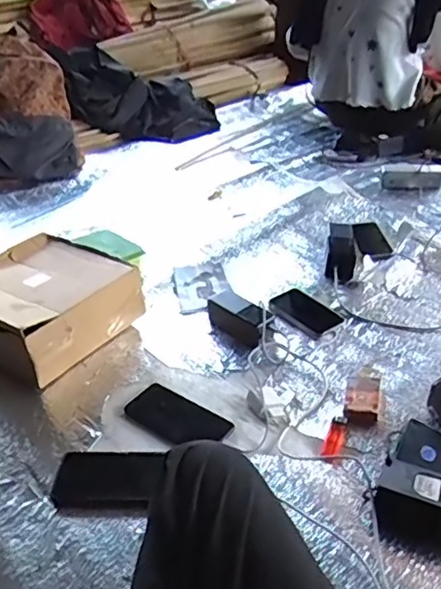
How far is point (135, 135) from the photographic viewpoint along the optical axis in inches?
69.23

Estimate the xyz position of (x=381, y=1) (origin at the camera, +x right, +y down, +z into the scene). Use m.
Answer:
(0.427, -0.773, 1.571)

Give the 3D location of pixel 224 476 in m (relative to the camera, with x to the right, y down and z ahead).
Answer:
(0.004, 0.181, 0.571)

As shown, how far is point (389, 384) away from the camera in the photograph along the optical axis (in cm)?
89.7

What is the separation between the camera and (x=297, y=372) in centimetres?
93.6

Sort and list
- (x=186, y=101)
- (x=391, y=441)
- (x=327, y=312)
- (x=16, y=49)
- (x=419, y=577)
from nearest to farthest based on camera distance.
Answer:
(x=419, y=577) < (x=391, y=441) < (x=327, y=312) < (x=16, y=49) < (x=186, y=101)

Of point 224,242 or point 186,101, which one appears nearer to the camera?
point 224,242

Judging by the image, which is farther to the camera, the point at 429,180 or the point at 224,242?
the point at 429,180

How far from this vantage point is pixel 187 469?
0.58m

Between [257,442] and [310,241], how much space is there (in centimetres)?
58.8

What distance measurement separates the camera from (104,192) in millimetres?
1516

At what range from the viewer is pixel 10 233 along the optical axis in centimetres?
136.7

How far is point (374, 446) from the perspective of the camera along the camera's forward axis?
796 millimetres

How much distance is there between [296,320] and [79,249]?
41.5 centimetres

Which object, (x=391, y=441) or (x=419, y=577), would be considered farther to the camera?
(x=391, y=441)

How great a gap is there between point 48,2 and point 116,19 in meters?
0.23

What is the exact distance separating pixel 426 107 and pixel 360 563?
140.1 centimetres

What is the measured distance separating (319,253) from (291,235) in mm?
82

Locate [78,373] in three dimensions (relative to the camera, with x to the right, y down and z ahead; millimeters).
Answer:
(-226, 127, 927)

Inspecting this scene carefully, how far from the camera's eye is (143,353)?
97.0 centimetres

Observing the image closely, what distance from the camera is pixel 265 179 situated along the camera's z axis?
1.54 m

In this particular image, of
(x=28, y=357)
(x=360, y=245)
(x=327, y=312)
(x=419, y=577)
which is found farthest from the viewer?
(x=360, y=245)

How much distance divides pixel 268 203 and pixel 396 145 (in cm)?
47.1
